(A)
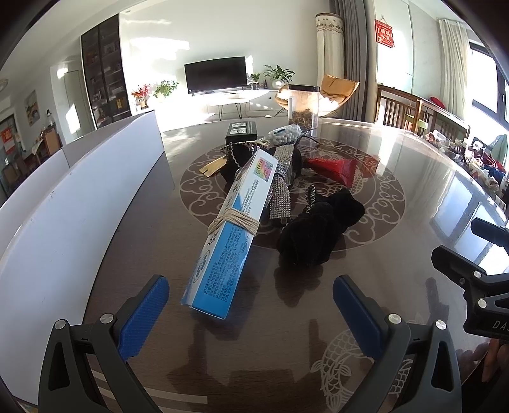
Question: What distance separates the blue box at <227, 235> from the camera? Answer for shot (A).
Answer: 12.1 cm

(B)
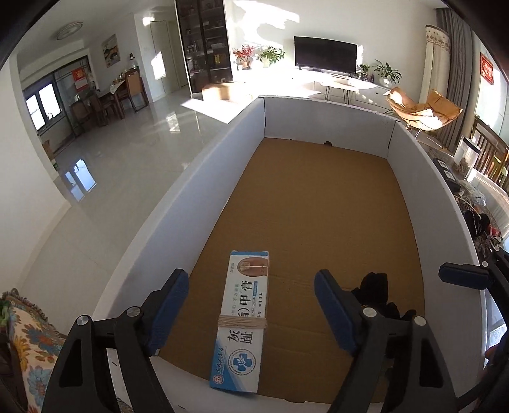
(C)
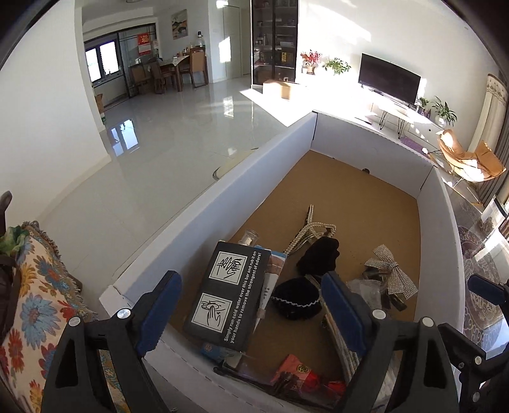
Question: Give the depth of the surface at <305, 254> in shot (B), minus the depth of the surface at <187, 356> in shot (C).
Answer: 10.2 cm

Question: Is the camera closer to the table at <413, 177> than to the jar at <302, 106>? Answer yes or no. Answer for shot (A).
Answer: yes

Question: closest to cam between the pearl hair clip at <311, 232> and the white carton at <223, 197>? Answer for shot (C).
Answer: the white carton

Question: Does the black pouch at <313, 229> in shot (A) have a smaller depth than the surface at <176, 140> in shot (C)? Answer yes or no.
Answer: yes

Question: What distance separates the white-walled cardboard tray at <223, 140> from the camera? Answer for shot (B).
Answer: 22.5 cm

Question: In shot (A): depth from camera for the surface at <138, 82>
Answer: 209.6 cm

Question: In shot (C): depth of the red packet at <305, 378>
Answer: 13.6 cm

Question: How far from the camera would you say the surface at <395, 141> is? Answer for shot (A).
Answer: 42.8 cm

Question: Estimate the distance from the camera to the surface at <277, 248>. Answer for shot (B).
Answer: 22.6 cm

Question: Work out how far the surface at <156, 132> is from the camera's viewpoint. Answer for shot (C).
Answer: 186.2 cm

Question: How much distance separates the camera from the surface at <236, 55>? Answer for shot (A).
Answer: 205.1 cm

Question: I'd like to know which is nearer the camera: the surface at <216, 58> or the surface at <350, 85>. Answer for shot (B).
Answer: the surface at <350, 85>

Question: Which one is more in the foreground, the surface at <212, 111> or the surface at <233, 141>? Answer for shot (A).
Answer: the surface at <233, 141>

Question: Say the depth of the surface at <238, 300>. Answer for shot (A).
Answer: 14.2 cm

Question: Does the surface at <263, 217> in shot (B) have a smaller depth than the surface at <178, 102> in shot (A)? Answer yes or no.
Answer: yes

